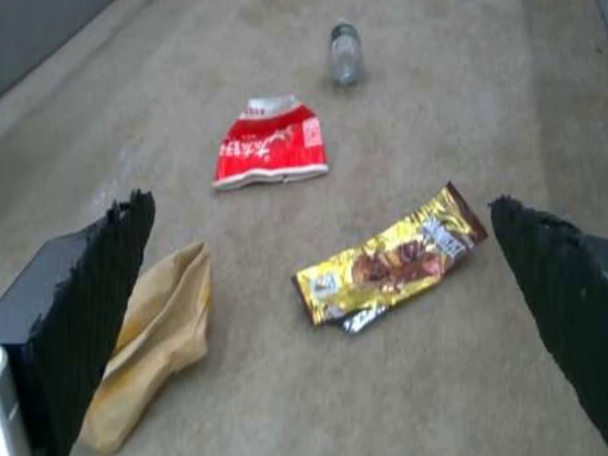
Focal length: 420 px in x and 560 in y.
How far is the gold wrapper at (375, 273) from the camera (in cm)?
43.1
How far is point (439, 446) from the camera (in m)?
0.346
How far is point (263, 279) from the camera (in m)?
0.493
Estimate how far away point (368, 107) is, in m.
0.672
